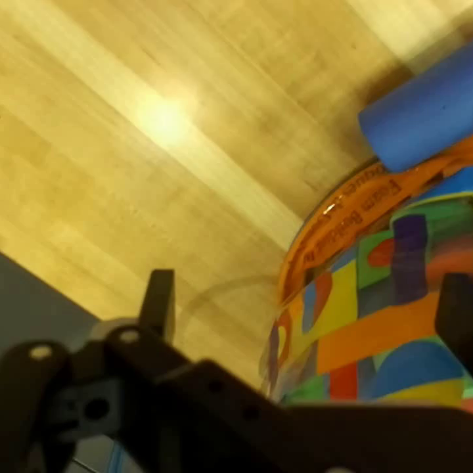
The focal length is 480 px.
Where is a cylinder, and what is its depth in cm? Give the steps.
Pixel: (456, 98)
Opposite edges: (433, 66), (472, 133)
Size in pixels = √((472 − 433)² + (133 − 66)²) = 78 px
Real size ≈ 3.5 cm
Depth = focal length × real size / size in pixels = 480 × 3.5 / 78 = 21.5 cm
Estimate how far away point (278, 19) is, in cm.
24.2
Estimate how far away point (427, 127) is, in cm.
21.8
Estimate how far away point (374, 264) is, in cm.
22.5
